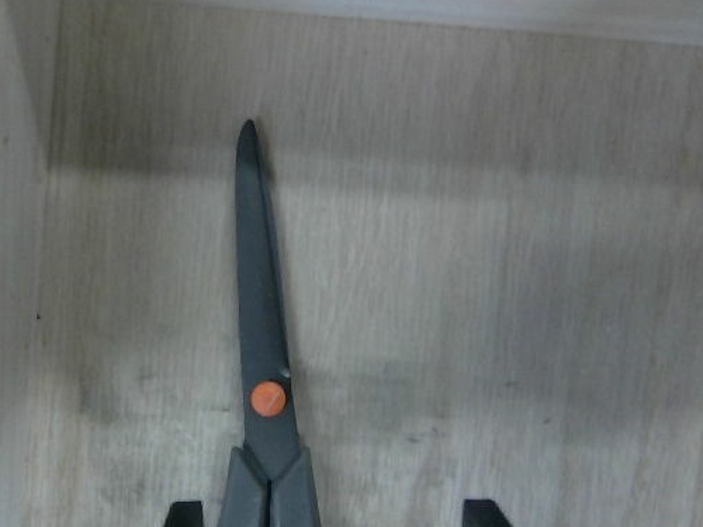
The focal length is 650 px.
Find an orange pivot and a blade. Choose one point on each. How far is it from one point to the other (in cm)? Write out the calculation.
Orange pivot: at (269, 395), depth ≈ 18.7 cm
Blade: at (272, 437), depth ≈ 18.8 cm
Gap across the image ≈ 1.2 cm
Depth gap = 18.8 − 18.7 = 0.1 cm
Distance = √(gap across the image² + depth gap²) = √(1.2² + 0.1²) = 1.2 cm
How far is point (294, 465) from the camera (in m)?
0.187
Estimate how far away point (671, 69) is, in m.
0.190
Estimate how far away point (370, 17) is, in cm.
19.0
